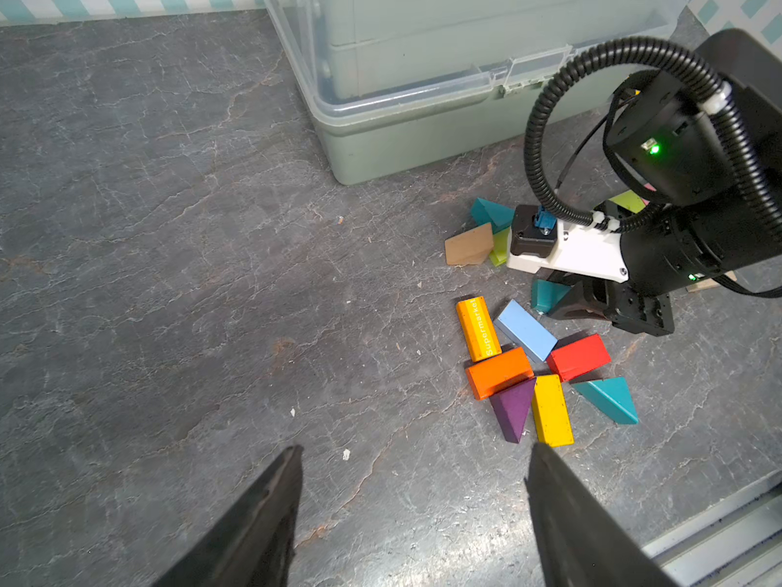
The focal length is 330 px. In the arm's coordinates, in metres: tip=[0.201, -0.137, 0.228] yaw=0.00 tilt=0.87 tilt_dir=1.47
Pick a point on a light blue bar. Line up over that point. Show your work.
Light blue bar: at (523, 330)
Spot straight below the gripper: (385, 444)
Offset right in the image ≈ 0.137 m
Offset up in the image ≈ 0.099 m
Image right, in the arm's axes = (cos(yaw), sin(yaw)) = (cos(0.00), sin(0.00)) = (1.000, 0.000)
Image up, in the arm's axes = (-sin(yaw), cos(yaw)) = (0.000, 1.000)
Move = offset right × image right + offset up × image up = 0.137 × (1.000, 0.000) + 0.099 × (0.000, 1.000) = (0.137, 0.099) m
New position = tip + move = (0.201, -0.137) + (0.137, 0.099) = (0.338, -0.038) m
Length of the move = √(0.137² + 0.099²) = 0.169 m
Lined up already (within 0.02 m)? 0.169 ≥ 0.02, so no
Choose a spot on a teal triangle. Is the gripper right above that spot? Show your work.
Teal triangle: at (605, 400)
Spot straight below the gripper: (385, 444)
Offset right in the image ≈ 0.207 m
Offset up in the image ≈ 0.036 m
Image right, in the arm's axes = (cos(yaw), sin(yaw)) = (cos(0.00), sin(0.00)) = (1.000, 0.000)
Image up, in the arm's axes = (-sin(yaw), cos(yaw)) = (0.000, 1.000)
Move = offset right × image right + offset up × image up = 0.207 × (1.000, 0.000) + 0.036 × (0.000, 1.000) = (0.207, 0.036) m
New position = tip + move = (0.201, -0.137) + (0.207, 0.036) = (0.408, -0.101) m
Length of the move = √(0.207² + 0.036²) = 0.210 m
Lined up (within 0.02 m)? 0.210 ≥ 0.02, so no
